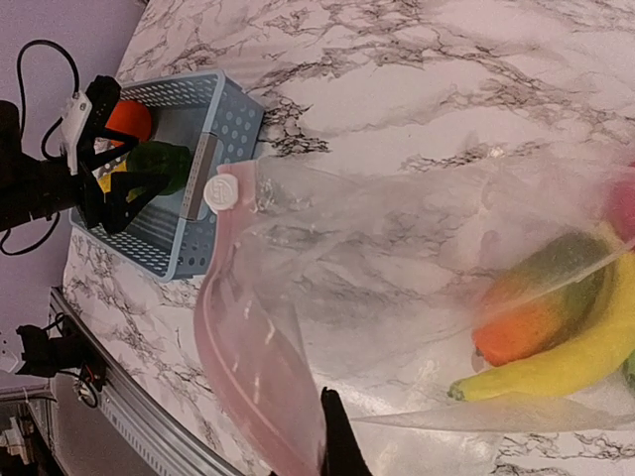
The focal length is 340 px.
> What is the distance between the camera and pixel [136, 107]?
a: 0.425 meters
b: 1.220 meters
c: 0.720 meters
a
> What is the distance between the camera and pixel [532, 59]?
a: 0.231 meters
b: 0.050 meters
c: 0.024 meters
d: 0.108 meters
a
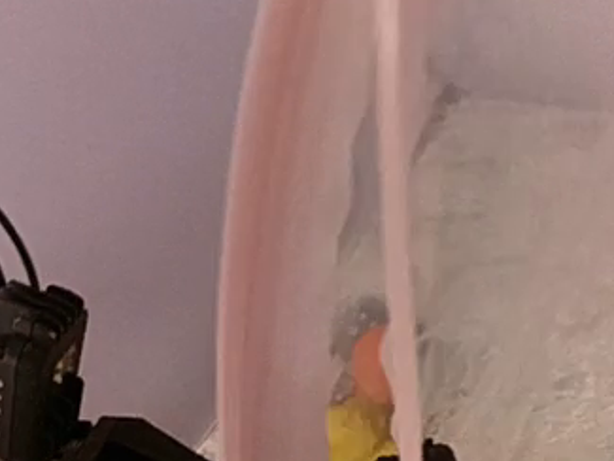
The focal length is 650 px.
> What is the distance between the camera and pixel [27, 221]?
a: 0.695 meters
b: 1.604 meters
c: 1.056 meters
a
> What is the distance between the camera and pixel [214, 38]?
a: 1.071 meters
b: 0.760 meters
b
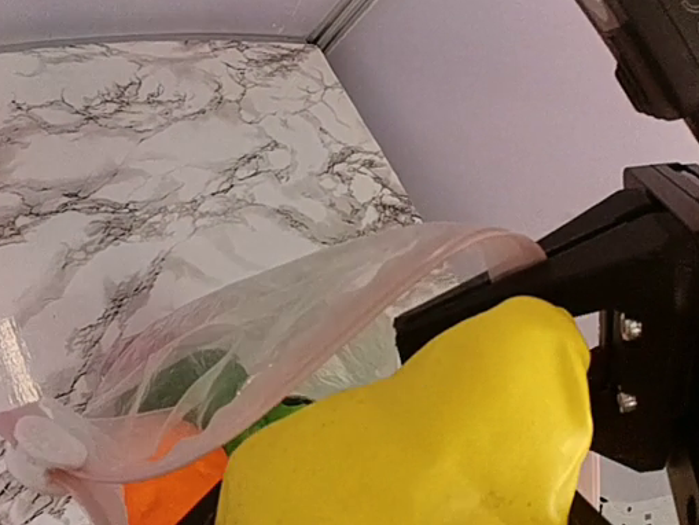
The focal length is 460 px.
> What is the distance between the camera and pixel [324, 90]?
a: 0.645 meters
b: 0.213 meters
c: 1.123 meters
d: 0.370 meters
a
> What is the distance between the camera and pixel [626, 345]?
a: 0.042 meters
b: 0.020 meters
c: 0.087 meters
c
